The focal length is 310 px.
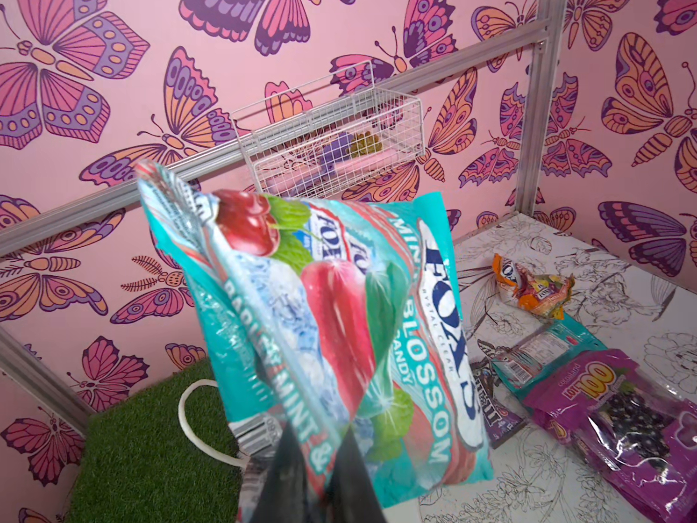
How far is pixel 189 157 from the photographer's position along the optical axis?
503 millimetres

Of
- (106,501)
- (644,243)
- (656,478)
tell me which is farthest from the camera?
(644,243)

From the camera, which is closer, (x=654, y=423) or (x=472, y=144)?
(x=654, y=423)

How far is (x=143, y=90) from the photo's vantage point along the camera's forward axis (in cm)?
45.7

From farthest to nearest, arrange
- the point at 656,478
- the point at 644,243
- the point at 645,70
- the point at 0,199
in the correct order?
the point at 644,243 > the point at 645,70 > the point at 0,199 > the point at 656,478

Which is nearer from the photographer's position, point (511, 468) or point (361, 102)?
point (511, 468)

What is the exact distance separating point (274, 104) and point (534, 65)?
1.951 ft

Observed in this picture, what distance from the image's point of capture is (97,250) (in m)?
0.522

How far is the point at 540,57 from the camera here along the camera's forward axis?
0.722 m

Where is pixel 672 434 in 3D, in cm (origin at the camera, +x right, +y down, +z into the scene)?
(36.9, 18.6, 40.0)

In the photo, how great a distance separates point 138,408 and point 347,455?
0.750 m

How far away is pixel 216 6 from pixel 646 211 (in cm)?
87.4

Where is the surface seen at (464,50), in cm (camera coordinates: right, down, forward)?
(22.8, -39.7, 64.8)

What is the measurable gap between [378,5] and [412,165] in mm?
295

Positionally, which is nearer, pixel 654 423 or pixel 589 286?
pixel 654 423

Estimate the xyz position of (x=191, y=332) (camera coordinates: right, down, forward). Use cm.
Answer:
(-35.3, 14.9, 67.5)

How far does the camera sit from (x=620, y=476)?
15.81 inches

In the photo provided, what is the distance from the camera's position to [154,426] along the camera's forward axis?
59.1cm

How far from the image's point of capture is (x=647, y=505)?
1.270 feet

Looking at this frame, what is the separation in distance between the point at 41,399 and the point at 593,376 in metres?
0.936

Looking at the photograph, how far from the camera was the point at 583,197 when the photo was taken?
792mm

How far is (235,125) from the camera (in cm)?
53.0

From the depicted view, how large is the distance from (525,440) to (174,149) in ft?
2.283
